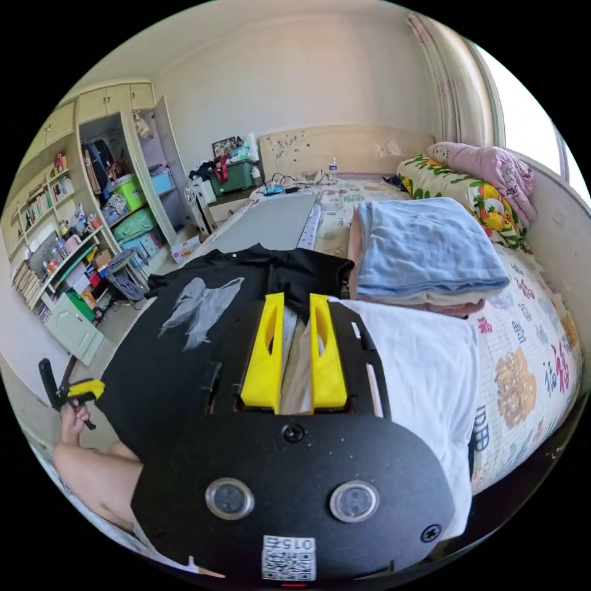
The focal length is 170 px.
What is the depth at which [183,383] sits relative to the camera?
13.30 inches

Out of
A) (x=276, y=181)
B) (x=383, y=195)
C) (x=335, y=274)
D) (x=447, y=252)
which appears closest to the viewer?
(x=447, y=252)

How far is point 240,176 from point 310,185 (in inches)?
37.55

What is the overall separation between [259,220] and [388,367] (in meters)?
1.14

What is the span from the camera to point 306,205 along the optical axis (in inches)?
45.04

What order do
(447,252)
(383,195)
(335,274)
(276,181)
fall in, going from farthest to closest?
(276,181) → (383,195) → (335,274) → (447,252)

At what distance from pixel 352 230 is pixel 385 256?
25.9cm

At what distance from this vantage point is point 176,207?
2.50 metres

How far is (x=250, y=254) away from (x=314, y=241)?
0.28 meters

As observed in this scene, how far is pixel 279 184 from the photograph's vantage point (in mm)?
1679

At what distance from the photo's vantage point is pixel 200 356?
1.292 feet

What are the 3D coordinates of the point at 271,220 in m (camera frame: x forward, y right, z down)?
(1.027, -0.164, -0.517)

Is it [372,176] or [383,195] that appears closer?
[383,195]

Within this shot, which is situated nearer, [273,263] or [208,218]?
[273,263]

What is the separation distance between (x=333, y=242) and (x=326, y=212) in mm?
414

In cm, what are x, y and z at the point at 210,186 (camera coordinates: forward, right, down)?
(191.8, -118.5, -157.7)

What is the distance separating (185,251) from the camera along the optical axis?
2113 mm

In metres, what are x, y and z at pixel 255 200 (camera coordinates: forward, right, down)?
(1.559, -0.423, -1.023)

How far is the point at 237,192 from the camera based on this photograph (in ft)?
6.46

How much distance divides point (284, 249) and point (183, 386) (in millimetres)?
607

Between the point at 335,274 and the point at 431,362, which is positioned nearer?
the point at 431,362

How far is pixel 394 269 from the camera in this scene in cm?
36.4

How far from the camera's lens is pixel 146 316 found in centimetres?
54.9
